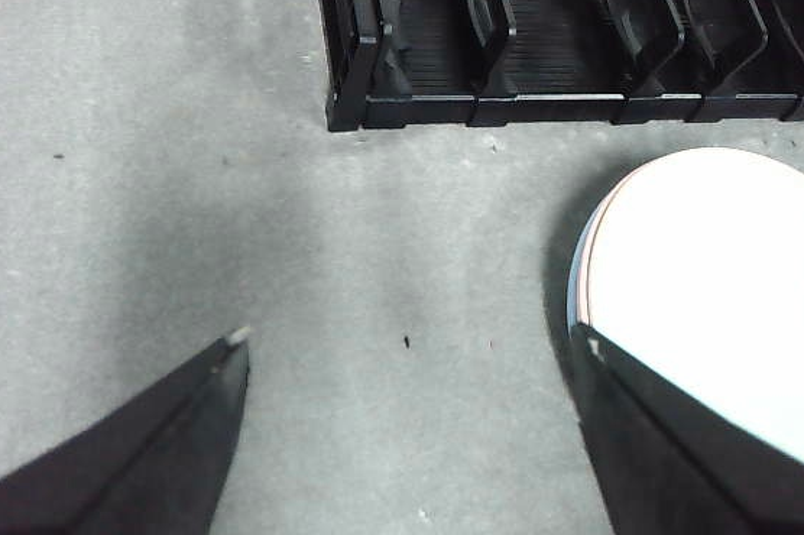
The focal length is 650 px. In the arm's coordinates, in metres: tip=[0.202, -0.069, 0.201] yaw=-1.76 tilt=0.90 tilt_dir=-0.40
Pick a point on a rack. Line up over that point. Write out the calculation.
Rack: at (460, 29)
Spot straight below the gripper: (305, 464)
Offset right in the picture ≈ 0.069 m
Offset up in the picture ≈ 0.234 m
Picture right, in the arm's axes = (cos(yaw), sin(yaw)) = (cos(-1.76), sin(-1.76)) = (-0.188, -0.982)
Picture up, in the arm's axes = (-sin(yaw), cos(yaw)) = (0.982, -0.188)
Move = offset right × picture right + offset up × picture up = 0.069 × (-0.188, -0.982) + 0.234 × (0.982, -0.188) = (0.217, -0.112) m
Goal = tip + move = (0.202, -0.069) + (0.217, -0.112) = (0.419, -0.181) m
Length of the move = √(0.217² + (-0.112)²) = 0.244 m
Lined up before moving (within 0.02 m)? 0.244 ≥ 0.02, so no
